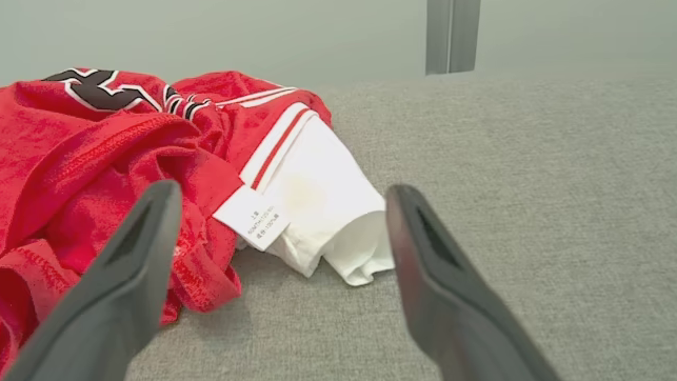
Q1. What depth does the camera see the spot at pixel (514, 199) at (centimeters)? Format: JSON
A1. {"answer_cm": 30.6}

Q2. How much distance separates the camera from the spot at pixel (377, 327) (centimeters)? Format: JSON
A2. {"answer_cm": 23.9}

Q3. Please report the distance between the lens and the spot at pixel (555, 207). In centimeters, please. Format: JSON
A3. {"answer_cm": 29.7}

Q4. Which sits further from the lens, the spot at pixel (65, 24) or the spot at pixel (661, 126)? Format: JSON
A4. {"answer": "spot at pixel (65, 24)"}

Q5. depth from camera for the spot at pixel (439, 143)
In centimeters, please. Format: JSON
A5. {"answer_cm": 36.2}

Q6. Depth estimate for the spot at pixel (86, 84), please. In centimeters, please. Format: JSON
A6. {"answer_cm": 28.8}

